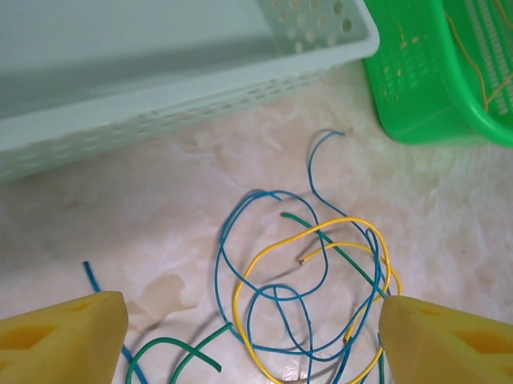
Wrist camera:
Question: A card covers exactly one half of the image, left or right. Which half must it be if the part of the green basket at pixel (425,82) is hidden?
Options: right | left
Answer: right

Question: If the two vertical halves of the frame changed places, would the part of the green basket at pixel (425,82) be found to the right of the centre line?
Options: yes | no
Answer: no

